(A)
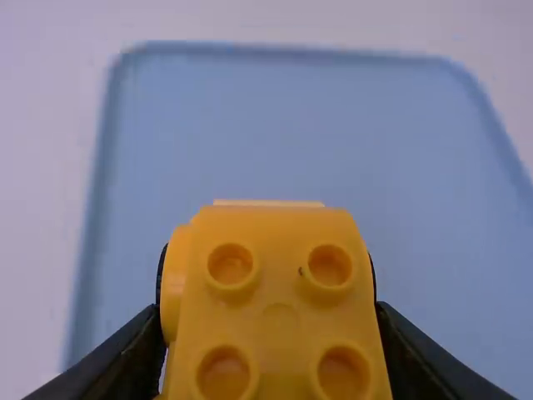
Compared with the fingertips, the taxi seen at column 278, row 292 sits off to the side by 0.2 cm right.
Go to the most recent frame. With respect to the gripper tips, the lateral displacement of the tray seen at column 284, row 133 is 1.0 cm right.
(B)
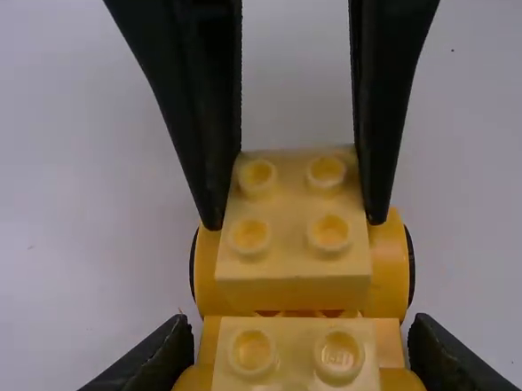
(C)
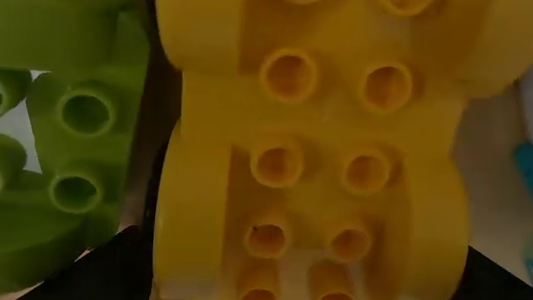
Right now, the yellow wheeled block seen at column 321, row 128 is 4.4 cm from the gripper tips.
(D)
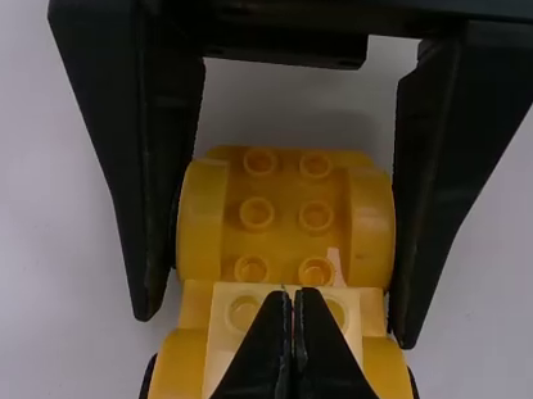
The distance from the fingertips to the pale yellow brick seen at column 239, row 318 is 1.3 cm.
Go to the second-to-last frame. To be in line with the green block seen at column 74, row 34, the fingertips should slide 3.2 cm left.
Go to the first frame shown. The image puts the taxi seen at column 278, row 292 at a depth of 7.1 cm.
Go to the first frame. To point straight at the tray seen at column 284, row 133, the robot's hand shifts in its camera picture up.
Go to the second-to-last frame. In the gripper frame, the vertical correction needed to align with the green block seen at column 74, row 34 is 5.8 cm up.
